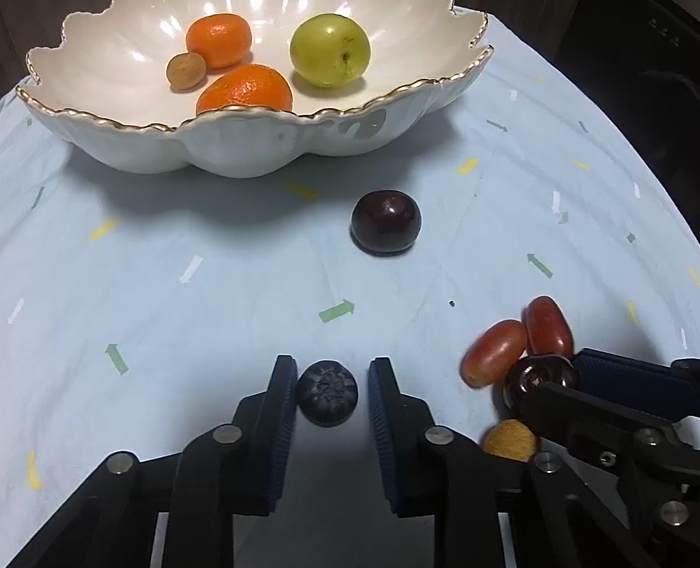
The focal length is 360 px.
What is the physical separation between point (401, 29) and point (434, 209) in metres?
0.161

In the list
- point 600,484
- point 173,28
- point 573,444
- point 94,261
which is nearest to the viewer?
point 573,444

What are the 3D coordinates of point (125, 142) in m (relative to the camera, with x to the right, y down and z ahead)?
(-0.078, -0.050, 0.102)

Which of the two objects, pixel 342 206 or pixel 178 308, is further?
pixel 342 206

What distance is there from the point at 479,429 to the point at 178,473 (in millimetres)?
104

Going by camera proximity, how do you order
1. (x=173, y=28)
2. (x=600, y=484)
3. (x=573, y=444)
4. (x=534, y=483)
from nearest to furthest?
(x=534, y=483) → (x=573, y=444) → (x=600, y=484) → (x=173, y=28)

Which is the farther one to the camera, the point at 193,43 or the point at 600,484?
the point at 193,43

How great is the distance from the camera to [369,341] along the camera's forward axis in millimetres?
135

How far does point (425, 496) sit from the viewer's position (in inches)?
2.65

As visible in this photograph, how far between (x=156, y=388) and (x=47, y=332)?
6.2 centimetres

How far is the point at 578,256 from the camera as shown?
16.5 cm

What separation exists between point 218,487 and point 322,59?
0.201 meters

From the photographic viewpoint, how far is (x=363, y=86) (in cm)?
20.7

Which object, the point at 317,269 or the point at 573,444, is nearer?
the point at 573,444

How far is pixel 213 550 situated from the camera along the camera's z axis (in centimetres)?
4.5

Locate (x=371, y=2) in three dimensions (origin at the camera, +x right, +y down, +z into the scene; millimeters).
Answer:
(20, -227, 227)

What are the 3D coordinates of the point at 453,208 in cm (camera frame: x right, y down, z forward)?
(5.1, -3.7, 17.1)

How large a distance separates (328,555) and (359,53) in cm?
23.9

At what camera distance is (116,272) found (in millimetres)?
133

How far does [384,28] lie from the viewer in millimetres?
228

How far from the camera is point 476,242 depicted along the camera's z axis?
16.3 cm

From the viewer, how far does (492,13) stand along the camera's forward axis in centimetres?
50.1

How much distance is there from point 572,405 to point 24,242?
0.812 ft
